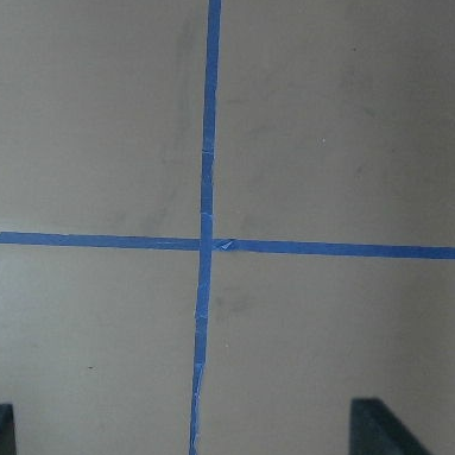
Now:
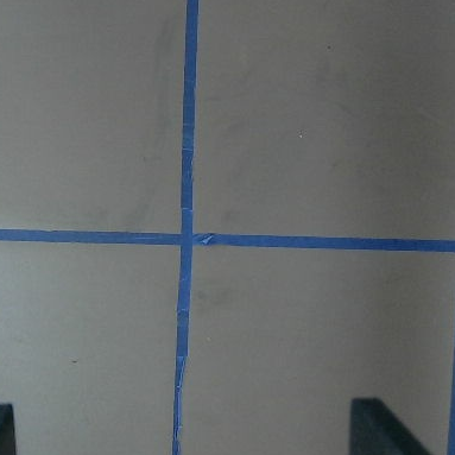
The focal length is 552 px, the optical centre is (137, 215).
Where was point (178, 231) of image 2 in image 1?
[197, 235]
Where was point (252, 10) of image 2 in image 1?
[276, 10]
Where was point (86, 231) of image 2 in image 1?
[103, 235]
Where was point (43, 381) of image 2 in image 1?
[58, 387]
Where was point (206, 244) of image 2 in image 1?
[225, 249]
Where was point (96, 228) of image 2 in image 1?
[114, 232]
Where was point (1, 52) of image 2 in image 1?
[19, 52]
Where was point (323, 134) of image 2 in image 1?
[347, 139]
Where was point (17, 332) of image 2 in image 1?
[32, 337]
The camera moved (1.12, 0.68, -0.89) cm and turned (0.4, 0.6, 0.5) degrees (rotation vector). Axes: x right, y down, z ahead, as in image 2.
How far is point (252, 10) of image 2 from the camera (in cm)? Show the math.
In image 1: (276, 10)
Lens distortion: small
Corrected for the turn = (276, 10) rotated by (-0.4, -0.6, -0.5) degrees = (268, 14)
Parallax in x = 268 - 252 = 16 px
Pixels from centre = 268 - 137 = 131 px
Depth = (focal length · move right - pixels from centre · move ahead) / parallax = (552 · 1.12 - 131 · (-0.89)) / 16 = (618.24 - (-116.59)) / 16 = 734.83 / 16 = 45.9 cm
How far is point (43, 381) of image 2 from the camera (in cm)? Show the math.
In image 1: (58, 387)
Lens distortion: small
Corrected for the turn = (58, 387) rotated by (-0.4, -0.6, -0.5) degrees = (53, 392)
Parallax in y = 392 - 381 = 11 px
Pixels from centre = 392 - 215 = 177 px
Depth = (focal length · move down - pixels from centre · move ahead) / parallax = (552 · 0.68 - 177 · (-0.89)) / 11 = (375.36 - (-157.53)) / 11 = 532.89 / 11 = 48.4 cm
